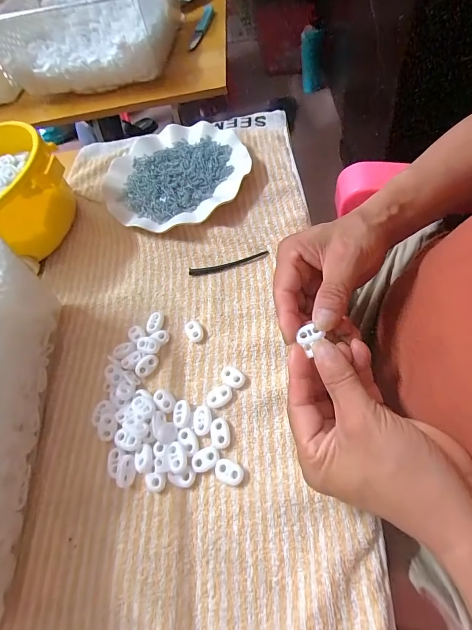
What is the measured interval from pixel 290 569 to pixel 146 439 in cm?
13.9

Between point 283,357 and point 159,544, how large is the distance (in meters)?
0.165

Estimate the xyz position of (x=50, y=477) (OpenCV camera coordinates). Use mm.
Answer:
(-158, 134, 322)

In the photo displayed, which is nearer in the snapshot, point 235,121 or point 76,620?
point 76,620

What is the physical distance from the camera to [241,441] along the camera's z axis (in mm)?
293

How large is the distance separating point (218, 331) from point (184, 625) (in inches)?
7.98

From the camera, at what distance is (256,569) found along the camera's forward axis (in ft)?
0.845

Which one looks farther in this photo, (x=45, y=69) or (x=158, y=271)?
(x=45, y=69)

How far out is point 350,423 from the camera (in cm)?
21.5

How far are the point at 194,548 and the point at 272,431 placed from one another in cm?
9.6

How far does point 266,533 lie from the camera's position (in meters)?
0.264

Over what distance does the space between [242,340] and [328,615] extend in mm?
190

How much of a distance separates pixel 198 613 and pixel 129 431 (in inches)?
4.98

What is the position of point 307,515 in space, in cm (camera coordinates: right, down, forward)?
(5.2, 13.9, 26.2)

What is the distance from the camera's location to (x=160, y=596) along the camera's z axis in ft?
0.868

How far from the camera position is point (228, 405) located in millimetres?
304

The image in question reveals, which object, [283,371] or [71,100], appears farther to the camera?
[71,100]

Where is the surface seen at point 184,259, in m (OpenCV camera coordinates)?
(-0.056, -0.064, 0.378)

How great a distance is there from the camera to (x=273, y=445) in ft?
0.936

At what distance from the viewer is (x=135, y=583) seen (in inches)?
10.70

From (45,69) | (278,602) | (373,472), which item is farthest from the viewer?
(45,69)

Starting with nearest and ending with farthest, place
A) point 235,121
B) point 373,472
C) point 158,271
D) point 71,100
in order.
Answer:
point 373,472
point 158,271
point 235,121
point 71,100

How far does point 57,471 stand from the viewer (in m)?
0.324
